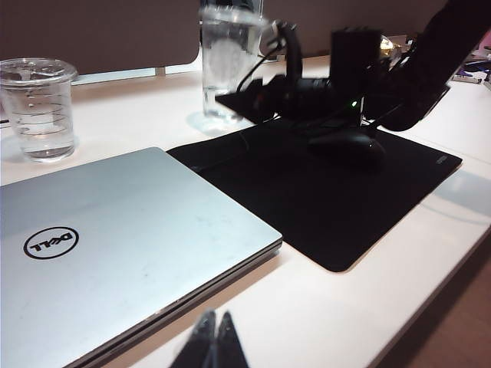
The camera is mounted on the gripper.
Input: When the dark mouse at column 347, row 142 is dragged toward the photo's centre, which side of it leads, left or right?
Output: Left
Input: Would a block dropped immediately to the image-right of the coffee cup at column 224, row 64 crowd the space between the coffee cup at column 224, row 64 and the closed silver laptop at column 100, row 245?
Output: No
Input: Seen from the camera, would moving leftward make the gripper's sideways miss of the dark mouse at column 347, row 142 worse?
Output: Yes
Input: If you counted objects on each side of the photo's vertical midline, which side's count, right or left, would include the closed silver laptop at column 100, row 245?
Output: Left
Input: If the gripper ignored the item closer to the image's top edge, which of the closed silver laptop at column 100, row 245 or the coffee cup at column 224, row 64 would it pick?
Output: The closed silver laptop
